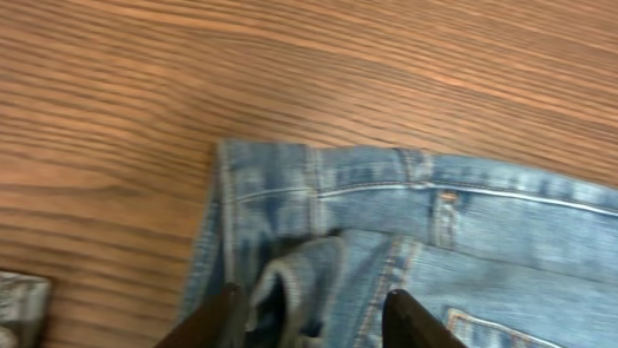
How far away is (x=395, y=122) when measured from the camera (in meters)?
0.192

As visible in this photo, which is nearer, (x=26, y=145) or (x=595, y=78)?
(x=26, y=145)

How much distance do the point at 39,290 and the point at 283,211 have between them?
107mm

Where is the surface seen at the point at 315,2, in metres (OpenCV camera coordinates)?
(0.003, -0.088, 0.195)

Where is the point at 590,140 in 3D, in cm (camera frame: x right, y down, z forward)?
(15.1, -1.8, 20.0)

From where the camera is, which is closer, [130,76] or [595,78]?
[130,76]

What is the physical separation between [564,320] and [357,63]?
15.9 centimetres

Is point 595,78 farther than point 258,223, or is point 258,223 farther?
point 595,78

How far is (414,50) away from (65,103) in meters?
0.172

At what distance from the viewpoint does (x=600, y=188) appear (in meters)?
0.195

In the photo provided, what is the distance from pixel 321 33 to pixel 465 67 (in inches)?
3.05

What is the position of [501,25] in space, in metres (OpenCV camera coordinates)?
(0.104, -0.080, 0.202)

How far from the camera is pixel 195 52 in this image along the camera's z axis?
0.614ft

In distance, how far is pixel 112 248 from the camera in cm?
17.4

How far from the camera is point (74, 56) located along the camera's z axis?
18.2 cm

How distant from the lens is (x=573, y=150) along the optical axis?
19.8 cm

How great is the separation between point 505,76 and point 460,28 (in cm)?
3.5

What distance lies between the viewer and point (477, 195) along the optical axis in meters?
0.185

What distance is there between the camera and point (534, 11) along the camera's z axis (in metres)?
0.205

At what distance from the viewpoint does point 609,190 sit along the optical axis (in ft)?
0.639

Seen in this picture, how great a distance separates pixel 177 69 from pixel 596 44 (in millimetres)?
225
